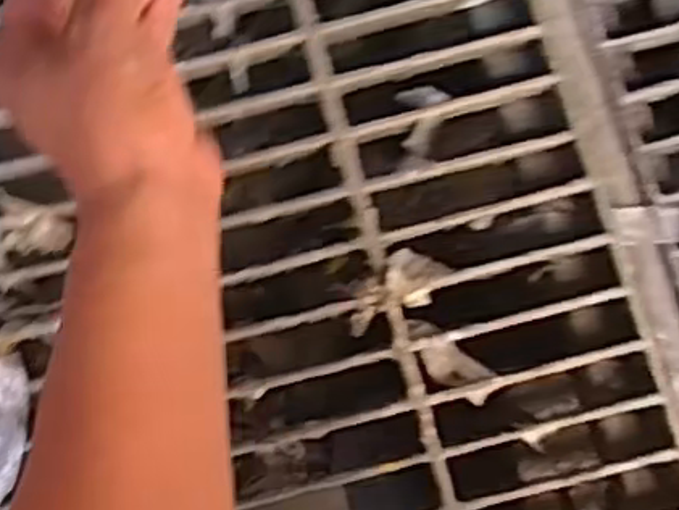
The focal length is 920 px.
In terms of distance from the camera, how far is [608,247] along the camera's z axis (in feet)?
2.57

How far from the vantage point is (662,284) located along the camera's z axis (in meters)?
0.78

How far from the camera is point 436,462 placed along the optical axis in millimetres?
719

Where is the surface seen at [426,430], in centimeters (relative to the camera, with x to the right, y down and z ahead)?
(5.8, 13.1, 72.3)

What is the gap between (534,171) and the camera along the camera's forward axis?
2.658 ft

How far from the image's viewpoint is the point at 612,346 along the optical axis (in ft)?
2.54

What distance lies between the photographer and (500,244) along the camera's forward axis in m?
0.78

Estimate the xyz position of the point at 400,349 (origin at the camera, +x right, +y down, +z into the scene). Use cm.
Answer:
(4.0, 7.2, 72.9)

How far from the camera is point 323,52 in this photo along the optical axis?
763 millimetres

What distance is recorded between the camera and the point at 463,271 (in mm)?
764

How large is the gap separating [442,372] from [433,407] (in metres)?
0.03

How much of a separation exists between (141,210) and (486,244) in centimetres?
45.7

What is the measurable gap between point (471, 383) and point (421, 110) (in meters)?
0.21

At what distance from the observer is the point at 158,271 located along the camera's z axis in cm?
34.8

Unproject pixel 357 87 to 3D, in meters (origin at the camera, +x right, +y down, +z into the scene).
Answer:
(0.007, -0.128, 0.761)
